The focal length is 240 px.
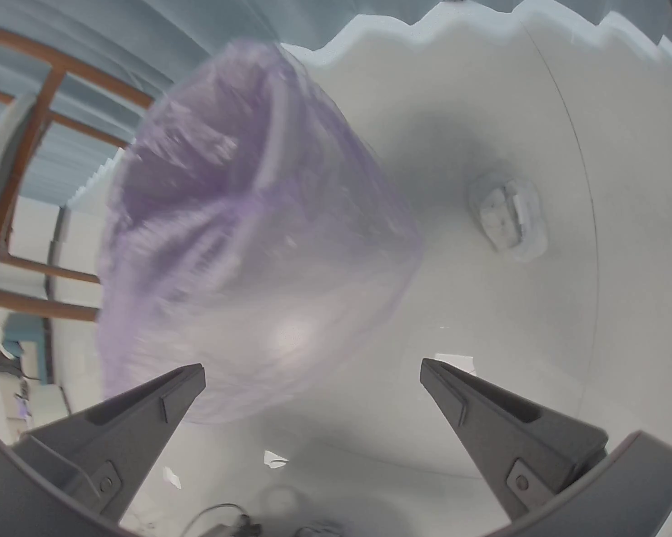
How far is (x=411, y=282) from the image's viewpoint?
29.0 cm

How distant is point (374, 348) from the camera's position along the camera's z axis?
29.7cm

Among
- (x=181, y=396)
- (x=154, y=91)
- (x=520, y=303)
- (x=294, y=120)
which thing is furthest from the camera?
(x=154, y=91)

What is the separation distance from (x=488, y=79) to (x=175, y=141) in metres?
0.428

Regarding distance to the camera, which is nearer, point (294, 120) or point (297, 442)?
point (294, 120)

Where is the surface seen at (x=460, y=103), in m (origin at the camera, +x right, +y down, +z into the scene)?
(0.185, -0.234, 0.273)

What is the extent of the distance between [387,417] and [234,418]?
0.279m

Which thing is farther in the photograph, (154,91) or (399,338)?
(154,91)

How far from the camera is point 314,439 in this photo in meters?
0.312

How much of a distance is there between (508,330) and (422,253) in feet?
0.457

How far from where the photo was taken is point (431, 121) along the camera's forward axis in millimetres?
290

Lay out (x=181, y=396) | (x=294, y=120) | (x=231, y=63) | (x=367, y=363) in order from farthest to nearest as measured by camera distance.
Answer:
(x=367, y=363), (x=231, y=63), (x=294, y=120), (x=181, y=396)

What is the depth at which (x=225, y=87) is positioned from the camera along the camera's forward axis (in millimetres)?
142

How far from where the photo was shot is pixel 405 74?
30.9cm

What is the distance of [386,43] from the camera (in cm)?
32.4

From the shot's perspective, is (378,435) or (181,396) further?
(378,435)

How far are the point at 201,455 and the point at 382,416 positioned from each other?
1.444 feet

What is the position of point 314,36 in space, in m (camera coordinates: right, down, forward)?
(-0.033, -0.469, 0.347)

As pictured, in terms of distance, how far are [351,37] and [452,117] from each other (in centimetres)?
30.4

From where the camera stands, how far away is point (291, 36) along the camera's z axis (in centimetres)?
37.6

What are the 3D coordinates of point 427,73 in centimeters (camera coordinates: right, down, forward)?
(15.4, -30.8, 29.4)

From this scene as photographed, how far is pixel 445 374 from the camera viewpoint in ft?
0.271

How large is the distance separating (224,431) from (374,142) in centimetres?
58.4
